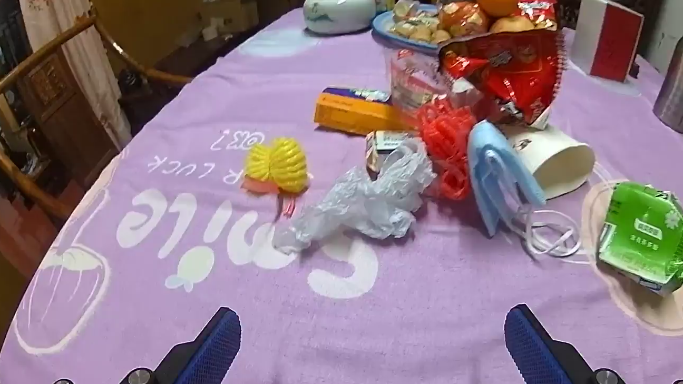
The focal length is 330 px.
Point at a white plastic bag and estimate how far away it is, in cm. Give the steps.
Location: (373, 207)
Edges: (286, 253), (433, 171)
Span in pixels = √((433 - 286)² + (253 - 171)²) = 168 px
Real span ≈ 11.3 cm
Distance = focal length · real span / span in pixels = 330 · 11.3 / 168 = 22.2 cm
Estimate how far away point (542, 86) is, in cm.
21.1
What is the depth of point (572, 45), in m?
0.455
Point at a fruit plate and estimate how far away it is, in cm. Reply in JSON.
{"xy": [382, 25], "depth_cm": 50.7}
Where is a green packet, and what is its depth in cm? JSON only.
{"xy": [651, 240], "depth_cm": 16.3}
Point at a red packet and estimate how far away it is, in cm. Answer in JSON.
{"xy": [517, 69], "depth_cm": 21.8}
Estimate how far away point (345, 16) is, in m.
0.491
